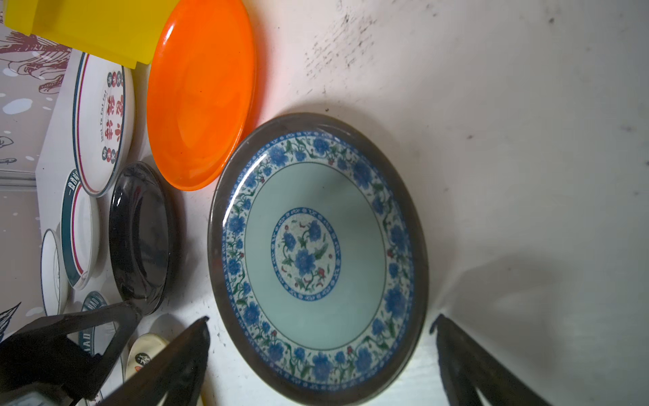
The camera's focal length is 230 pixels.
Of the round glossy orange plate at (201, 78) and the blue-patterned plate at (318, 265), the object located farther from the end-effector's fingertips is the round glossy orange plate.
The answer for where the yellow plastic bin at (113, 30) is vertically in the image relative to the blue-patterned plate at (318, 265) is up.
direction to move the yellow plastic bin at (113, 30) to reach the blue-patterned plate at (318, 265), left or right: right
